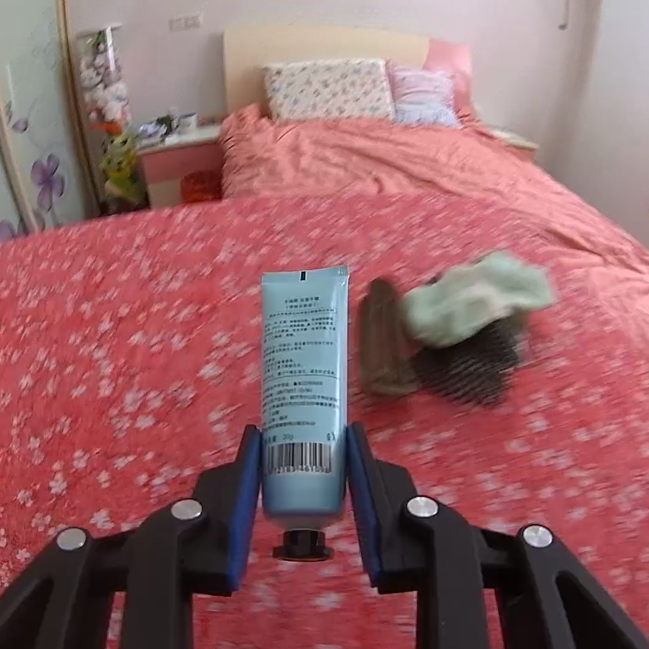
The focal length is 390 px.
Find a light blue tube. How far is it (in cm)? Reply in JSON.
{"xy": [303, 368], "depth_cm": 11.9}
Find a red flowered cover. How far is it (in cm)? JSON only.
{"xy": [57, 374], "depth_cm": 23.6}
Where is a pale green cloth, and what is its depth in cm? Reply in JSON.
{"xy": [471, 302], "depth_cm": 23.9}
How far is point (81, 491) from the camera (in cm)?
17.6
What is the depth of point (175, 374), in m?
0.24
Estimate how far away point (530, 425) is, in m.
0.21
